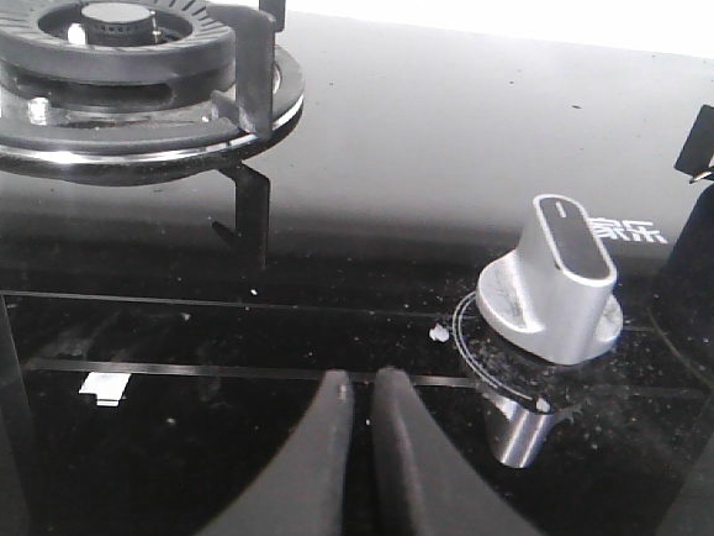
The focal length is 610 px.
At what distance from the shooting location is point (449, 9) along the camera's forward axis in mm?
557

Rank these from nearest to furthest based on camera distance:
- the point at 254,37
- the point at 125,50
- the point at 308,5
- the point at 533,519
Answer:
1. the point at 533,519
2. the point at 254,37
3. the point at 125,50
4. the point at 308,5

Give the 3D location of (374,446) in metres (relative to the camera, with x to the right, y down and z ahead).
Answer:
(0.003, 0.031, 0.108)

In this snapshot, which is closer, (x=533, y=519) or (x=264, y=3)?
(x=533, y=519)

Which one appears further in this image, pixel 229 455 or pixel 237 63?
pixel 237 63

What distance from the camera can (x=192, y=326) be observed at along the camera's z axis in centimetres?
18.6

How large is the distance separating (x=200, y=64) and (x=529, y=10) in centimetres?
39.1

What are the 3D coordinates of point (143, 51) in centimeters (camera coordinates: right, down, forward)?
(-9.4, -9.5, 26.7)

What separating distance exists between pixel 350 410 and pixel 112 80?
0.224 m

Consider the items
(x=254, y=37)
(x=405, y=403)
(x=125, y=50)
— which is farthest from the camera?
(x=125, y=50)

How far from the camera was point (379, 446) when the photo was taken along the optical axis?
102 mm

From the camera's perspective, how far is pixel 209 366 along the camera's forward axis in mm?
174

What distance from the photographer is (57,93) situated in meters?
0.272

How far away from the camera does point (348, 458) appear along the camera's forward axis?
0.088m

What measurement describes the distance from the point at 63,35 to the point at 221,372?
0.226m

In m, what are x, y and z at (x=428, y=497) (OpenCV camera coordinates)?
(0.009, 0.027, 0.075)

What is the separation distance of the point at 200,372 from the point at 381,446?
3.45 inches

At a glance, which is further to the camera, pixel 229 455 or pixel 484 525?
pixel 229 455

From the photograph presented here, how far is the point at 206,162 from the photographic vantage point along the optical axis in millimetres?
260

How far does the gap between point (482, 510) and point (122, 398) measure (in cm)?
11.8

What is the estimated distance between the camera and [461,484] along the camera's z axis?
0.078 meters

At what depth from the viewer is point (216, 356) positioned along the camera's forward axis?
17.7 centimetres

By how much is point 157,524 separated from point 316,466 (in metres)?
0.072
